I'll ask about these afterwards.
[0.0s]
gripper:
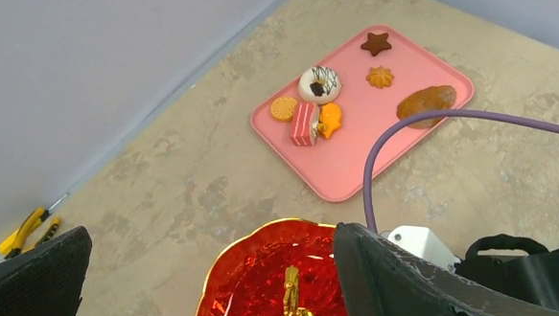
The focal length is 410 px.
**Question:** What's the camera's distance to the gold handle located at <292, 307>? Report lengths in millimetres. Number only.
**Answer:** 323

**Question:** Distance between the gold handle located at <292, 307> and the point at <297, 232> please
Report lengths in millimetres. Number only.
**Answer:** 59

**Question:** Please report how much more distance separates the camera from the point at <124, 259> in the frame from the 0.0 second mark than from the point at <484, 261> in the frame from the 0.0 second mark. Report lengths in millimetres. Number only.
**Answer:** 324

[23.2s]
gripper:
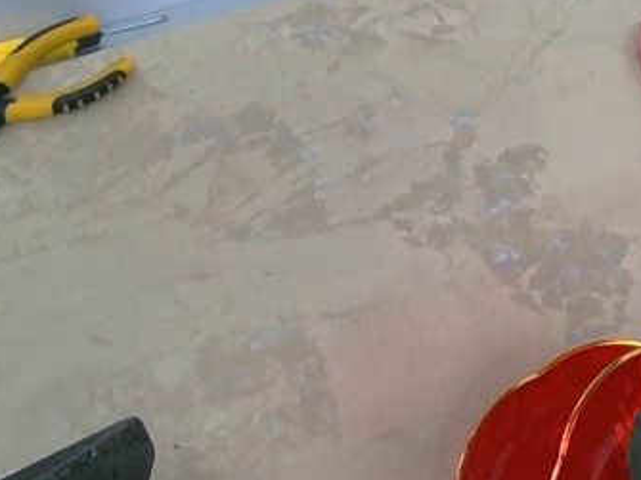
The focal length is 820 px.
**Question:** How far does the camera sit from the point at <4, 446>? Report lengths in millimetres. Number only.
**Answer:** 470

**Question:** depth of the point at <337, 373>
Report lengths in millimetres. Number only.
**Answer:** 495

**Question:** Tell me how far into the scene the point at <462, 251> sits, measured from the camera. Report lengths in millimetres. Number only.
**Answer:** 533

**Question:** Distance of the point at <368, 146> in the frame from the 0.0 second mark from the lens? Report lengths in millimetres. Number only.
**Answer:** 649

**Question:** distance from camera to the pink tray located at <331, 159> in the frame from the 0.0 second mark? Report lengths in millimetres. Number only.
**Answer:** 644

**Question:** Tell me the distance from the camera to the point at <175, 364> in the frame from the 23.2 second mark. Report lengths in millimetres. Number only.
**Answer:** 493

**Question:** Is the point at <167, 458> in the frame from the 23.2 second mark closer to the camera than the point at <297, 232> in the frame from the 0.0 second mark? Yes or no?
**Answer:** no

